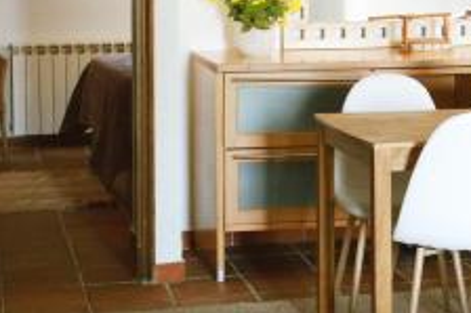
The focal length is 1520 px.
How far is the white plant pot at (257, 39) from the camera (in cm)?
639.5
